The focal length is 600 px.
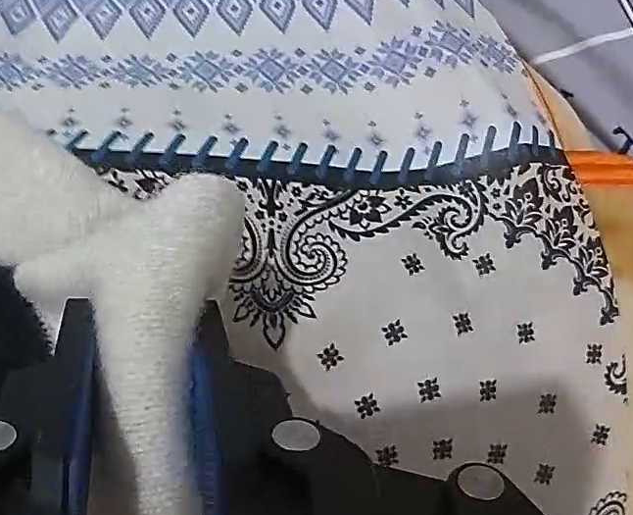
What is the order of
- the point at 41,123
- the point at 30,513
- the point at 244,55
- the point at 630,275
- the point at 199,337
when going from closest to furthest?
1. the point at 30,513
2. the point at 199,337
3. the point at 41,123
4. the point at 630,275
5. the point at 244,55

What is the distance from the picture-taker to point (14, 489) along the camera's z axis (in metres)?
0.067

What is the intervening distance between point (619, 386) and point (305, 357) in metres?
0.108

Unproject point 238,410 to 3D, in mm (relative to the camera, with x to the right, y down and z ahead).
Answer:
(-11, 23, 89)

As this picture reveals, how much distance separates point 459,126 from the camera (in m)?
0.207

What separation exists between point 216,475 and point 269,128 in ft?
0.456

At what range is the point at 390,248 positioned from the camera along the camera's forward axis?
18.8 cm

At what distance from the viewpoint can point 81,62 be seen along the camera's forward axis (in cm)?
19.5

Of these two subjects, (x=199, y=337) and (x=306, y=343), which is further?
(x=306, y=343)

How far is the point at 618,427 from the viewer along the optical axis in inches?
7.07

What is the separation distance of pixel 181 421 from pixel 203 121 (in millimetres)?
113

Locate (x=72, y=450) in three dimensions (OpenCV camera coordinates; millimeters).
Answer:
(-31, 27, 73)

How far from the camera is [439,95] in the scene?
0.211 meters

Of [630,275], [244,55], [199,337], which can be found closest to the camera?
[199,337]

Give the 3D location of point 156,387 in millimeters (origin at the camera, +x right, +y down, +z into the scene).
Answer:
(-28, 24, 107)

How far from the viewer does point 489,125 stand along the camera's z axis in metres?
0.204

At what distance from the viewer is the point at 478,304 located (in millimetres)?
186

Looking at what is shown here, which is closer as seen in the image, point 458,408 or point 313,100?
point 458,408

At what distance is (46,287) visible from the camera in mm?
121

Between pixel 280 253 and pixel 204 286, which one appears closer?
pixel 204 286

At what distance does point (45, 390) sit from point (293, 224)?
111 millimetres

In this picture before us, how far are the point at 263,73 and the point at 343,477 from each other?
166 mm
